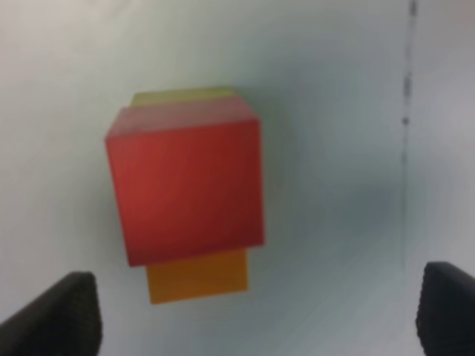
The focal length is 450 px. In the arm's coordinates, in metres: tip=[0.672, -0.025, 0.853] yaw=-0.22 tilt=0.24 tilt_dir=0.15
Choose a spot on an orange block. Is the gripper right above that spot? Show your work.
Orange block: at (218, 274)
Spot straight below the gripper: (231, 249)
Error right in the image ≈ -0.001 m
Error up in the image ≈ -0.021 m
Image right, in the arm's axes = (cos(yaw), sin(yaw)) = (cos(-0.22), sin(-0.22)) = (0.976, -0.218)
Image up, in the arm's axes = (-sin(yaw), cos(yaw)) = (0.218, 0.976)
Move = error right × image right + error up × image up = -0.001 × (0.976, -0.218) + (-0.021) × (0.218, 0.976) = (-0.006, -0.020) m
Goal = tip + move = (0.672, -0.025) + (-0.006, -0.020) = (0.666, -0.045) m
Distance to move = √((-0.006)² + (-0.020)²) = 0.021 m
Lined up (within 0.02 m)? 0.021 ≥ 0.02, so no
